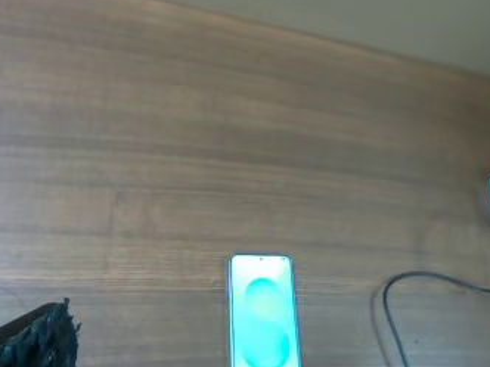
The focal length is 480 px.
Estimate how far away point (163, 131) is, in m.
0.56
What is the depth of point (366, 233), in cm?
60.2
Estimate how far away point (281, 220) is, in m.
0.56
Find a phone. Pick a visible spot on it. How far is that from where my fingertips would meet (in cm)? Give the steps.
Where the fingertips would meet: pixel (303, 331), depth: about 9.5 cm
Phone: pixel (263, 301), depth: about 50.0 cm
Ahead = object depth - fingertip depth = 50.0 - 9.5 = 40.5 cm
Right of the fingertips: about -4.6 cm
Down from the fingertips: about 11.2 cm
Straight-line distance = sqrt(ahead^2 + right^2 + down^2) = sqrt(40.5^2 + (-4.6)^2 + 11.2^2) = 42.3 cm
